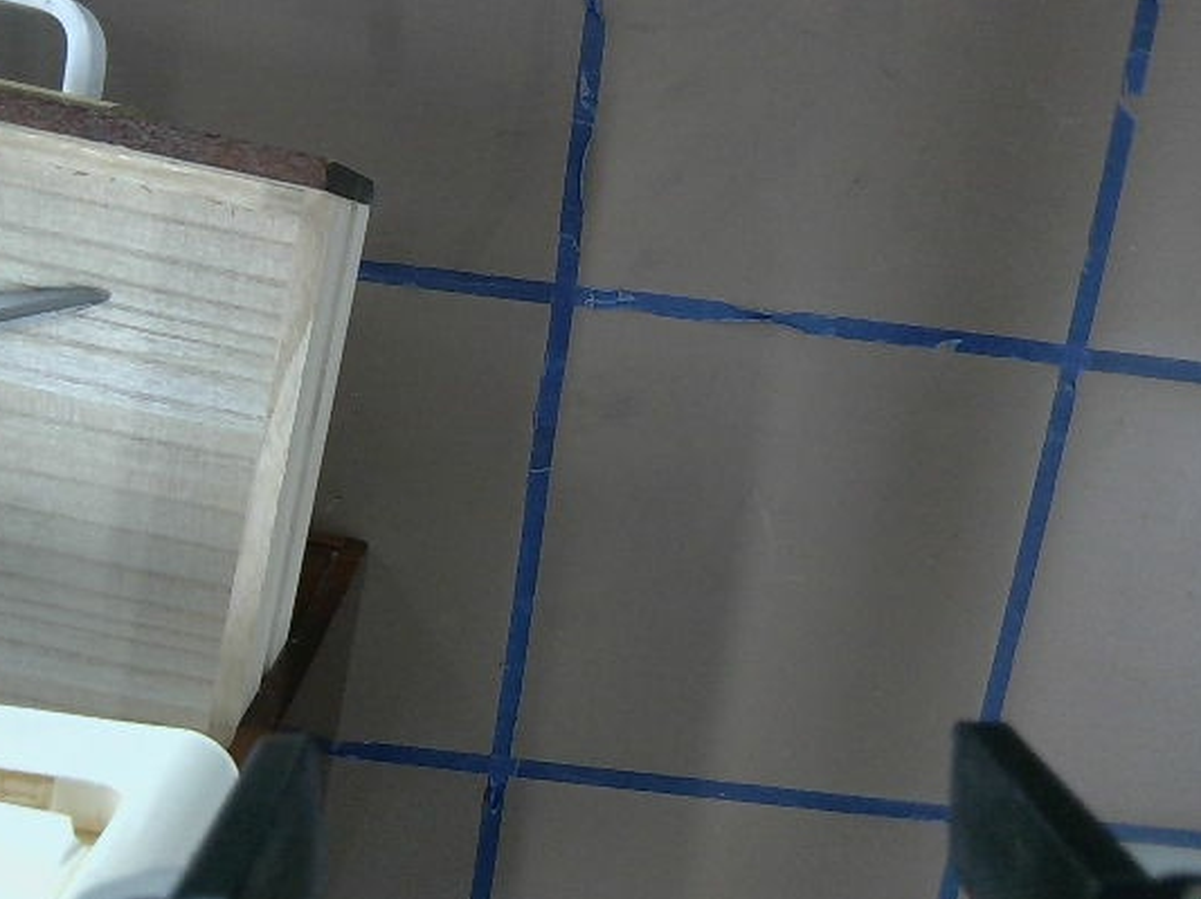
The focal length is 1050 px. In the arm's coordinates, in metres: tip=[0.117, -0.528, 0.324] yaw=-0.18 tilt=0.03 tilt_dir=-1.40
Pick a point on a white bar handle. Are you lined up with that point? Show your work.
White bar handle: at (86, 55)
Spot straight below the gripper: (575, 409)
Gap right in the image ≈ -0.150 m
Gap up in the image ≈ 0.138 m
Image right, in the arm's axes = (cos(yaw), sin(yaw)) = (cos(-0.18), sin(-0.18)) = (0.984, -0.179)
Image up, in the arm's axes = (-sin(yaw), cos(yaw)) = (0.179, 0.984)
Move = gap right * image right + gap up * image up = -0.150 * (0.984, -0.179) + 0.138 * (0.179, 0.984) = (-0.123, 0.163) m
Goal = tip + move = (0.117, -0.528) + (-0.123, 0.163) = (-0.006, -0.365) m
Length of the move = sqrt((-0.123)^2 + 0.163^2) = 0.204 m
Lined up (within 0.02 m)? 0.204 >= 0.02, so no
